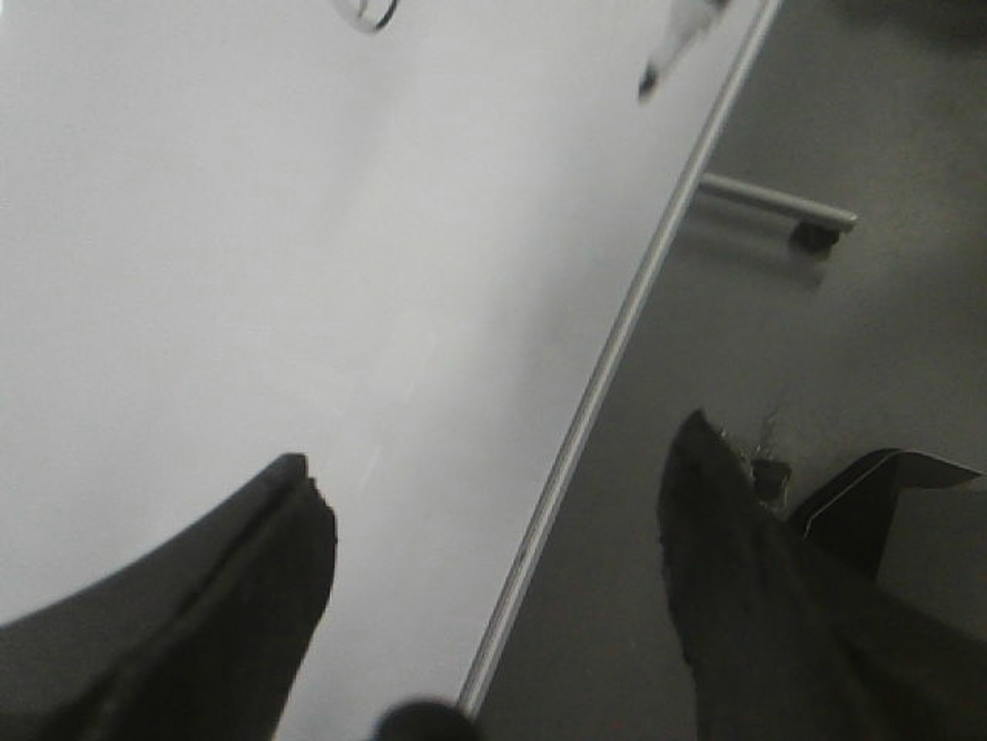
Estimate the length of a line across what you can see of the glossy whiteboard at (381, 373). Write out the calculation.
Physical span ≈ 32.7 cm
Edge pixels: (381, 34), (381, 709)
Apparent span = 709 - 34 = 675 px
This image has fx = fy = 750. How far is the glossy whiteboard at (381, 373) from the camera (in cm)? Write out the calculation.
Distance = focal length * physical span / apparent span = 750 * 32.7 / 675 = 36.3 cm
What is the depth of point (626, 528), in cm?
111.3
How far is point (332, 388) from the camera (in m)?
0.352
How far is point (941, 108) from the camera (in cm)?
126.9
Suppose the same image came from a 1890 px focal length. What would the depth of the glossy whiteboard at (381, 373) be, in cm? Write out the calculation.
Distance = focal length * physical span / apparent span = 1890 * 32.7 / 675 = 91.6 cm
